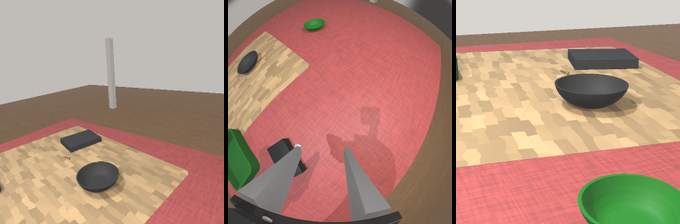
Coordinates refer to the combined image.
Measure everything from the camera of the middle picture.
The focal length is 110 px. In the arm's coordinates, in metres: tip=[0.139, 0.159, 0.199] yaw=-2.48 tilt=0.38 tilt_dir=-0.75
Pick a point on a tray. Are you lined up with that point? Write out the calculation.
Tray: pixel (236, 160)
Spot straight below the gripper: (329, 144)
Error right in the picture: about -0.300 m
Error up in the picture: about -0.089 m
Picture right, in the arm's axes = (cos(yaw), sin(yaw)) = (cos(-2.48), sin(-2.48)) = (-0.789, -0.614)
Picture up, in the arm's axes = (-sin(yaw), cos(yaw)) = (0.614, -0.789)
Move = error right * picture right + error up * picture up = -0.300 * (-0.789, -0.614) + (-0.089) * (0.614, -0.789) = (0.182, 0.254) m
Target = tip + move = (0.139, 0.159) + (0.182, 0.254) = (0.321, 0.413) m
Distance to move = sqrt(0.182^2 + 0.254^2) = 0.312 m
Lined up (within 0.02 m)? 0.312 >= 0.02, so no
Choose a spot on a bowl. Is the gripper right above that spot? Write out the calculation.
Bowl: pixel (314, 24)
Spot straight below the gripper: (329, 144)
Error right in the picture: about -0.069 m
Error up in the picture: about 0.425 m
Picture right, in the arm's axes = (cos(yaw), sin(yaw)) = (cos(-2.48), sin(-2.48)) = (-0.789, -0.614)
Picture up, in the arm's axes = (-sin(yaw), cos(yaw)) = (0.614, -0.789)
Move = error right * picture right + error up * picture up = -0.069 * (-0.789, -0.614) + 0.425 * (0.614, -0.789) = (0.315, -0.293) m
Target = tip + move = (0.139, 0.159) + (0.315, -0.293) = (0.454, -0.134) m
Distance to move = sqrt(0.315^2 + (-0.293)^2) = 0.430 m
Lined up (within 0.02 m)? 0.430 >= 0.02, so no
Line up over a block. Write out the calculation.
Block: pixel (281, 151)
Spot straight below the gripper: (329, 144)
Error right in the picture: about -0.101 m
Error up in the picture: about -0.021 m
Picture right, in the arm's axes = (cos(yaw), sin(yaw)) = (cos(-2.48), sin(-2.48)) = (-0.789, -0.614)
Picture up, in the arm's axes = (-sin(yaw), cos(yaw)) = (0.614, -0.789)
Move = error right * picture right + error up * picture up = -0.101 * (-0.789, -0.614) + (-0.021) * (0.614, -0.789) = (0.067, 0.079) m
Target = tip + move = (0.139, 0.159) + (0.067, 0.079) = (0.206, 0.238) m
Distance to move = sqrt(0.067^2 + 0.079^2) = 0.104 m
Lined up before the move (within 0.02 m)? 0.104 >= 0.02, so no
